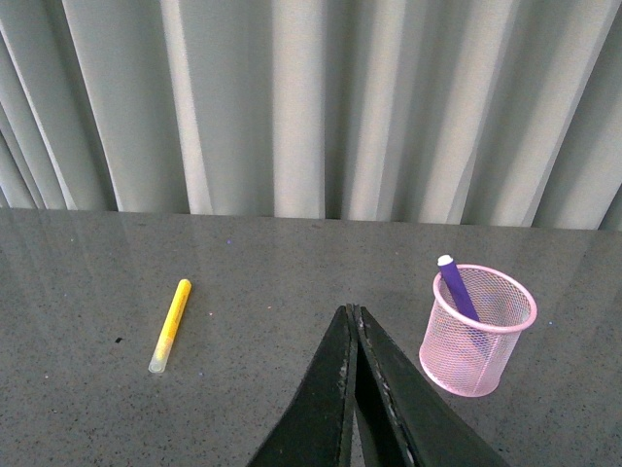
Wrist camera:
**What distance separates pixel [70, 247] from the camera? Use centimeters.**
Roughly 57.2 cm

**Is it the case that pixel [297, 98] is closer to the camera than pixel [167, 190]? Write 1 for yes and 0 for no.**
1

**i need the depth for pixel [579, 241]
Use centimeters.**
Roughly 63.8 cm

